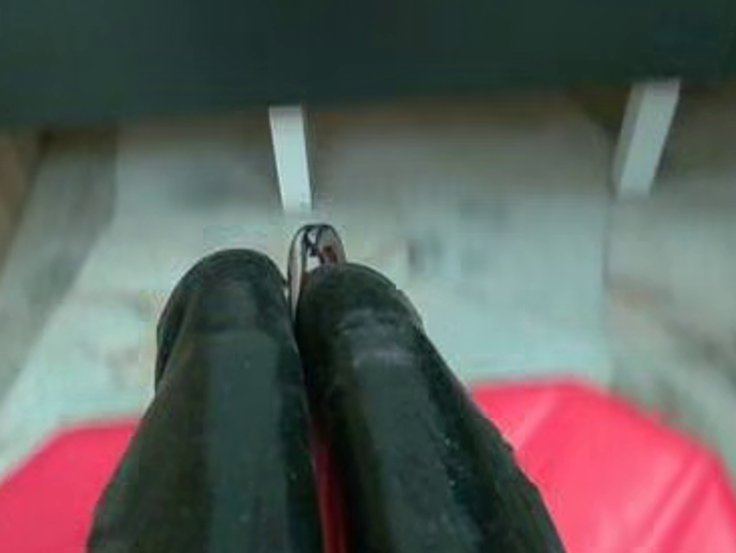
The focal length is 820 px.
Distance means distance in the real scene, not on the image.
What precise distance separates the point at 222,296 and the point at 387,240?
884mm

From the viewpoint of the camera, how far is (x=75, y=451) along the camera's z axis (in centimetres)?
28.3

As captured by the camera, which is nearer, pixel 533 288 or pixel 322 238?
pixel 322 238

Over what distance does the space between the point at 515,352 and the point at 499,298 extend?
0.07 meters

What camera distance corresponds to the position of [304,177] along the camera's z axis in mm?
956

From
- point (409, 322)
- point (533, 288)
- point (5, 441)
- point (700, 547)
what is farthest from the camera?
point (533, 288)

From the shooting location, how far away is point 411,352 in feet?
0.23

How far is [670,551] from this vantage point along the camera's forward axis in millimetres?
259

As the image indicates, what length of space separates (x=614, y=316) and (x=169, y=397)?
2.815 ft

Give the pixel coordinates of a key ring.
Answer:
(314, 246)

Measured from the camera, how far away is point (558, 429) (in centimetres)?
28.7

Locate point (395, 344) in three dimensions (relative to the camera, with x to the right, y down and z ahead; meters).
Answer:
(0.002, 0.006, 0.072)

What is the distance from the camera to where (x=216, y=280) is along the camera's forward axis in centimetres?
7.8

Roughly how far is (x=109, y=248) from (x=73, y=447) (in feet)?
2.36

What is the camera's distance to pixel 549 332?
866 mm

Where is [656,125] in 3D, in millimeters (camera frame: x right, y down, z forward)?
(309, -165, 918)

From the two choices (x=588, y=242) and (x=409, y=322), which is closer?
(x=409, y=322)

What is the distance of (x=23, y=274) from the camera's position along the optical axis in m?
0.94
